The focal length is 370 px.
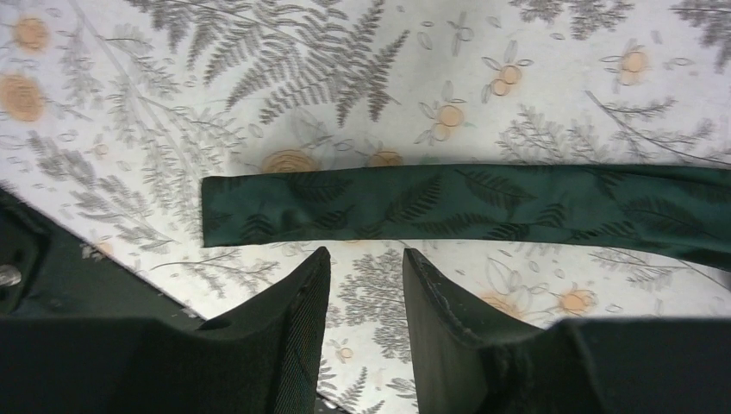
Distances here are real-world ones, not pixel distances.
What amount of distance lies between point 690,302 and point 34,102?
1.339ft

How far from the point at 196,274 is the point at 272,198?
98 millimetres

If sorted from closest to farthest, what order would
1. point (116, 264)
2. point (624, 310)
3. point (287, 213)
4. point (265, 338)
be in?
point (265, 338) < point (287, 213) < point (624, 310) < point (116, 264)

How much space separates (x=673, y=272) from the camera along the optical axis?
8.26 inches

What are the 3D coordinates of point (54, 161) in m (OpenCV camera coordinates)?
(-0.199, -0.032, 0.234)

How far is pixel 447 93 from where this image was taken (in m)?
0.20

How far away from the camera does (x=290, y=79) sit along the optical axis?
20.6 cm

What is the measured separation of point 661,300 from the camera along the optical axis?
0.21m

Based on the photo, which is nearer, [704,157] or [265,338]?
[265,338]

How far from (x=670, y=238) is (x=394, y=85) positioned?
0.528ft

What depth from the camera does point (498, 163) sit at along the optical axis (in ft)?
0.67

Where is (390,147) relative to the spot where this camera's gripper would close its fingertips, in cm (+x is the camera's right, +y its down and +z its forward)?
(1.3, -5.4, 6.0)

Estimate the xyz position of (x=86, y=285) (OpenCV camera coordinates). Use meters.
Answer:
(-0.194, 0.051, 0.253)

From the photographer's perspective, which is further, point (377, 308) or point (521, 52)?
point (377, 308)

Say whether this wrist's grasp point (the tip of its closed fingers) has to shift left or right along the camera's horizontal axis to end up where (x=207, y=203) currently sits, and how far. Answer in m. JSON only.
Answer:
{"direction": "left", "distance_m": 0.078}

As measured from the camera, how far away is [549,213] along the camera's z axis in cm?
19.9

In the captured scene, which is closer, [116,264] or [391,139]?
[391,139]

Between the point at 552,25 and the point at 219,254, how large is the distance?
22.9cm

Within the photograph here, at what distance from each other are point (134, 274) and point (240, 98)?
0.14 meters

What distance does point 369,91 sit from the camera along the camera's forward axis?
20.4 cm

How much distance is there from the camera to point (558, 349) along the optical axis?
36 millimetres

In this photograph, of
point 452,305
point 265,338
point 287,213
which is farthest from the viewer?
point 287,213

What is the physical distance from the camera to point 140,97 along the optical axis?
218mm

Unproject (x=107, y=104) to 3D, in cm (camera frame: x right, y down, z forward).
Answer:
(-15.7, -6.4, 22.1)

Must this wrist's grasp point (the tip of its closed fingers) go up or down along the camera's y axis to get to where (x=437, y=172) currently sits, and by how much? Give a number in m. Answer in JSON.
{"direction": "up", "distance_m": 0.039}

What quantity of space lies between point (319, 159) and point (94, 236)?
0.16 metres

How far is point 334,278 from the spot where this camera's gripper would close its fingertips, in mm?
89
